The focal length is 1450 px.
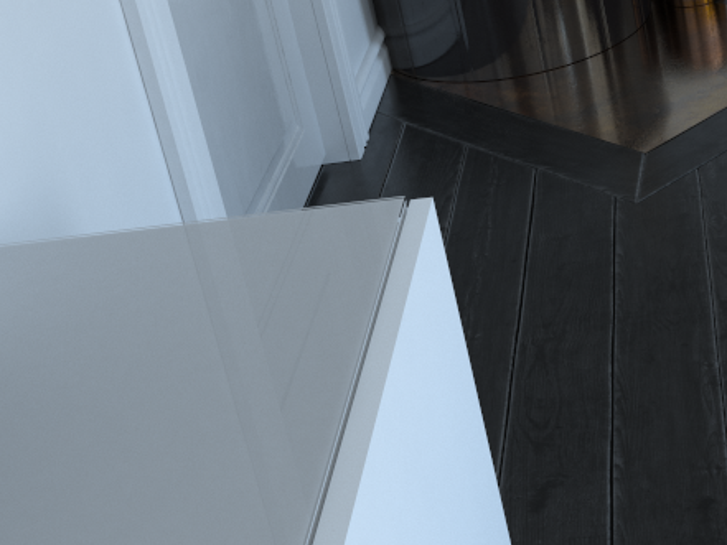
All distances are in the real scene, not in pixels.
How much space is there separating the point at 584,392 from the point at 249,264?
8.47 metres

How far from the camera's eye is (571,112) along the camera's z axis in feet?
11.2

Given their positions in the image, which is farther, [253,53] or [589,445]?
[253,53]

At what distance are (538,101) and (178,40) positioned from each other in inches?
47.4

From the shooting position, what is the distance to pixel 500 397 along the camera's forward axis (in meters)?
2.50

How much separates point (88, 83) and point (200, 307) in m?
8.71

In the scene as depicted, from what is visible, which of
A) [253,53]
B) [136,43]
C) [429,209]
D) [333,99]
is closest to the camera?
[429,209]

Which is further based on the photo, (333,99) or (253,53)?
(333,99)

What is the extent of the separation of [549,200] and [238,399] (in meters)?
7.52

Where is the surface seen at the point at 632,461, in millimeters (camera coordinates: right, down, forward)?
(404, 278, 2280)

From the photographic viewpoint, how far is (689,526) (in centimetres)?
214

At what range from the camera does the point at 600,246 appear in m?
2.85

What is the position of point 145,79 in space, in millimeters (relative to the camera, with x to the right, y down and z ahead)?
(-340, -298, 2252)

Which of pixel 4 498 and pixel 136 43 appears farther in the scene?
pixel 4 498

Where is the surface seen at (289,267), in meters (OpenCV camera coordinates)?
(-0.54, -0.04, 10.81)

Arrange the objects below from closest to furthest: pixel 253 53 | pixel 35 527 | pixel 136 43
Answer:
1. pixel 136 43
2. pixel 253 53
3. pixel 35 527

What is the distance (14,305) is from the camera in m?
10.7

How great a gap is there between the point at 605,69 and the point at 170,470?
280 inches

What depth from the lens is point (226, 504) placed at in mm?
10067

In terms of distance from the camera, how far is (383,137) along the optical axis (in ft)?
11.6

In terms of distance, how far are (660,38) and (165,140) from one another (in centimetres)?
179

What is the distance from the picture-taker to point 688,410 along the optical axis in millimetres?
2357

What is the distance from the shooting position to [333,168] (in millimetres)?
3434
